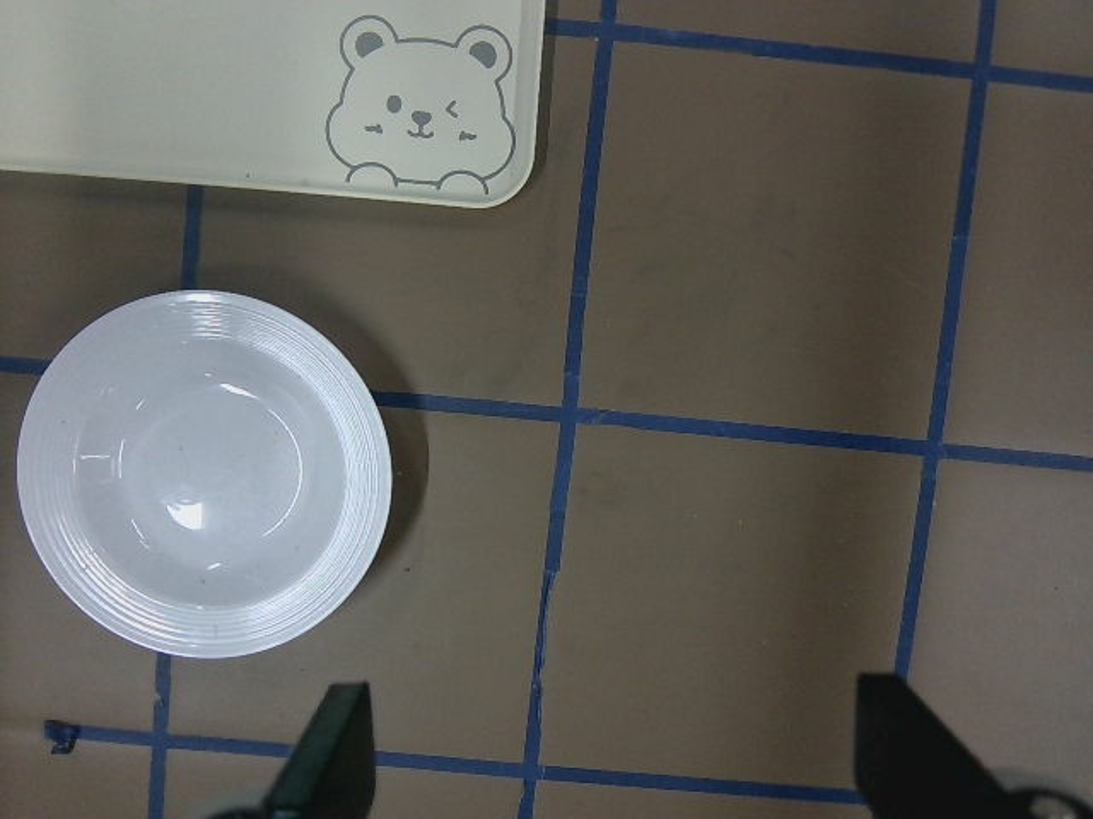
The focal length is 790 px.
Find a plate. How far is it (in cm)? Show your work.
Position in the image: (207, 459)
Edges: (17, 474), (390, 474)
Apparent size = 390 − 17 = 373 px
Actual size ≈ 22.2 cm
Depth = focal length × actual size ÷ apparent size = 790 × 22.2 ÷ 373 = 47.0 cm
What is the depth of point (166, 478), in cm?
50.2
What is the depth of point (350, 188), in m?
0.493
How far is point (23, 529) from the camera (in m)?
0.513
